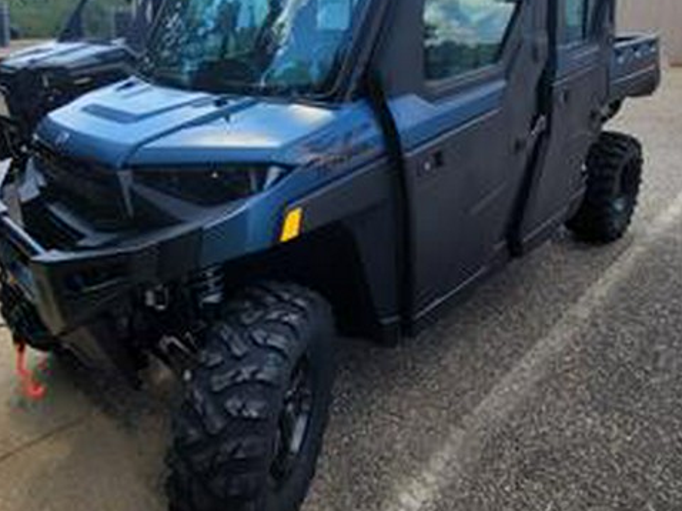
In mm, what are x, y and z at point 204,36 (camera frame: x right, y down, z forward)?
(-610, -979, 2486)

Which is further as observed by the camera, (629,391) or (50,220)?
(629,391)

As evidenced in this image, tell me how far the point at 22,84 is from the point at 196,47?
3460 mm

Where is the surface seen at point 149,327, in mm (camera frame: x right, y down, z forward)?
(-708, 252, 2192)

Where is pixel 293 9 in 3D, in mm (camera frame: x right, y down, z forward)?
(-187, -955, 2160)

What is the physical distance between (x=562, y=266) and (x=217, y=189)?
9.59 ft

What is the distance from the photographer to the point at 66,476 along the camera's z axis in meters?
2.40

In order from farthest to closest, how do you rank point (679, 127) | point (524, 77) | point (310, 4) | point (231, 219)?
point (679, 127) > point (524, 77) > point (310, 4) > point (231, 219)

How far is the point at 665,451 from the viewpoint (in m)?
2.54

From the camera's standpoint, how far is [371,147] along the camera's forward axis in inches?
80.1

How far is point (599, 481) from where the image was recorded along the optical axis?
2398mm

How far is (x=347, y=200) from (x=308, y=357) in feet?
1.84

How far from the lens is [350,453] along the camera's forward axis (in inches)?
99.6

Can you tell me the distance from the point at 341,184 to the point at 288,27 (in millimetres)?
695

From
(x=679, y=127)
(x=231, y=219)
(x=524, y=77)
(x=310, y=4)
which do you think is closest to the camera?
(x=231, y=219)

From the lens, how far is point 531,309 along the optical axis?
3556 millimetres

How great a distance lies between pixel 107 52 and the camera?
557cm

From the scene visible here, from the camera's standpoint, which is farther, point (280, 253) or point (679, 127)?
point (679, 127)

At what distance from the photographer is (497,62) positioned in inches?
100

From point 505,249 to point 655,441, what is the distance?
0.99 metres

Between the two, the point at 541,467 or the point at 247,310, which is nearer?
the point at 247,310

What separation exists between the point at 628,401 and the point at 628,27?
17.0m

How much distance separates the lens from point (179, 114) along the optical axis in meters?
2.03
